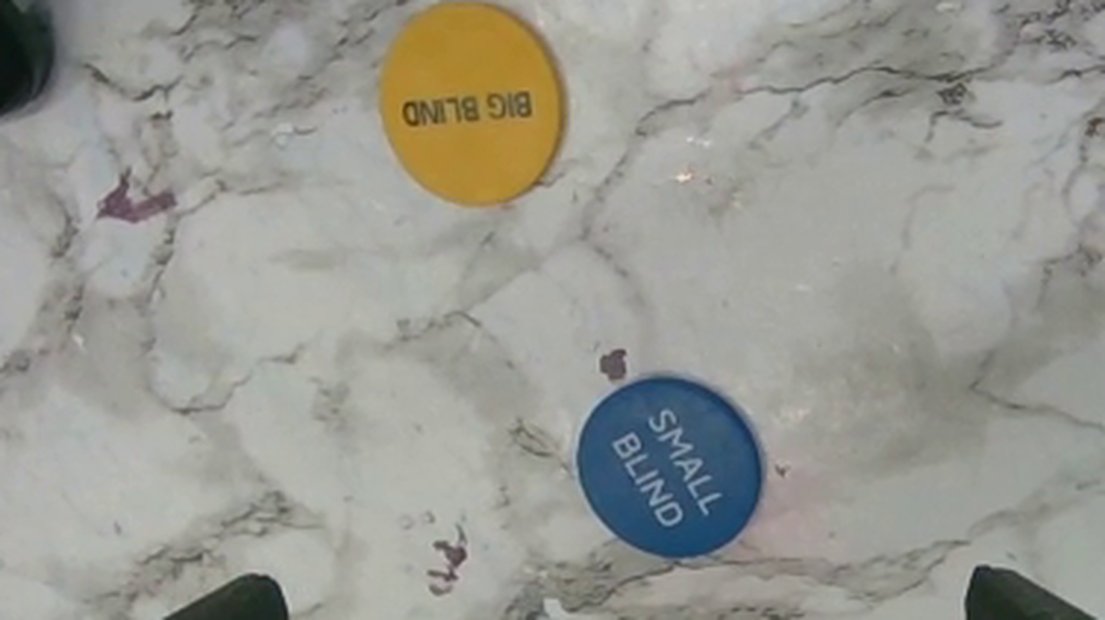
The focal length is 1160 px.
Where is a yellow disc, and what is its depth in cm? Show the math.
Pixel: (468, 83)
Edges: (473, 4), (473, 204)
Apparent span = 204 - 4 = 200 px
True span: about 4.7 cm
Depth = focal length * true span / apparent span = 1160 * 4.7 / 200 = 27.3 cm
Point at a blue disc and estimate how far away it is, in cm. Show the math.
Pixel: (671, 465)
Edges: (604, 400), (737, 533)
Apparent span = sqrt((737 - 604)^2 + (533 - 400)^2) = 188 px
True span: about 4.9 cm
Depth = focal length * true span / apparent span = 1160 * 4.9 / 188 = 30.2 cm
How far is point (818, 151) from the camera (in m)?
0.26
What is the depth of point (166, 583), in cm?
37.2
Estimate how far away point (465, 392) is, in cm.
31.2
